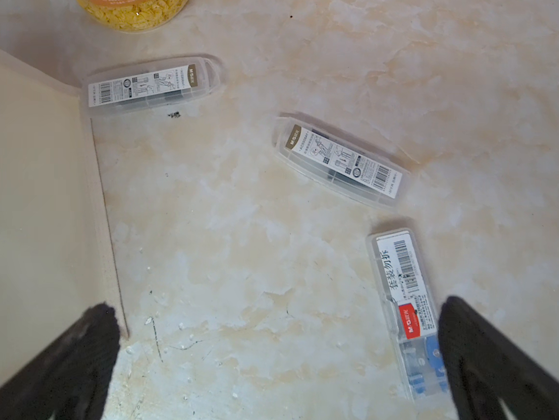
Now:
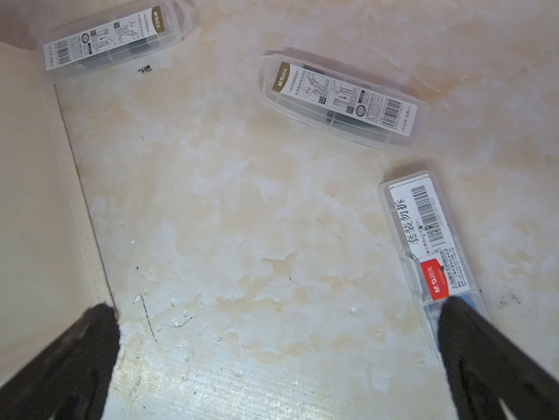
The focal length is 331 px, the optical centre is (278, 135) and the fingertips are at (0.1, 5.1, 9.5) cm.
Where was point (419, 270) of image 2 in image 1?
[397, 312]
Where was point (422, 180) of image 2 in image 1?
[402, 236]
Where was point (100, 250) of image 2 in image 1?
[118, 273]
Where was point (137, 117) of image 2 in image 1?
[163, 156]
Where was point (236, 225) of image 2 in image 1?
[243, 260]
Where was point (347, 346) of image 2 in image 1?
[332, 377]
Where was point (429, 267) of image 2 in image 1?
[405, 310]
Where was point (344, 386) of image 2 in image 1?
[327, 413]
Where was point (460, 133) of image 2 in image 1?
[434, 199]
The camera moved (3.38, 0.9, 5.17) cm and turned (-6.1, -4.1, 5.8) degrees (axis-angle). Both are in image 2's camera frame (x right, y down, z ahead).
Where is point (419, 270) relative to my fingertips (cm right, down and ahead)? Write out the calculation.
Same point in image 1: (397, 312)
Lens distortion: small
Without the rotation = (397, 312) rotated by (6.1, 4.1, -5.8) degrees = (433, 260)
Disparity in x = 433 − 419 = 14 px
Pixels from centre = 433 − 278 = 155 px
Depth = (focal length × move right − pixels from centre × move ahead) ÷ disparity = (331 × 3.38 − 155 × 5.17) ÷ 14 = (1118.78 − 801.35) ÷ 14 = 317.43 ÷ 14 = 22.7 cm
Right of the camera ≈ 9.7 cm
Down from the camera ≈ 8.7 cm
From the fingertips = (right, down, depth) − fingertips = (9.7, 8.7, 22.7) − (0.1, 5.1, 9.5) = (9.6, 3.6, 13.2) cm
Is that point where the fingertips would close? no
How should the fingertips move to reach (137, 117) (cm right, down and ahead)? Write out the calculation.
Same point in image 1: (163, 156)
Lens distortion: small
Without the rotation = (163, 156) rotated by (6.1, 4.1, -5.8) degrees = (190, 131)
Disparity in x = 190 − 137 = 53 px
Pixels from centre = 190 − 278 = -88 px
Depth = (focal length × move right − pixels from centre × move ahead) ÷ disparity = (331 × 3.38 − (-88) × 5.17) ÷ 53 = (1118.78 − (-454.96)) ÷ 53 = 1573.74 ÷ 53 = 29.7 cm
Right of the camera ≈ -12.7 cm
Down from the camera ≈ -1.4 cm
From the fingertips = (right, down, depth) − fingertips = (-12.7, -1.4, 29.7) − (0.1, 5.1, 9.5) = (-12.8, -6.5, 20.2) cm
Is that point where the fingertips would close? no
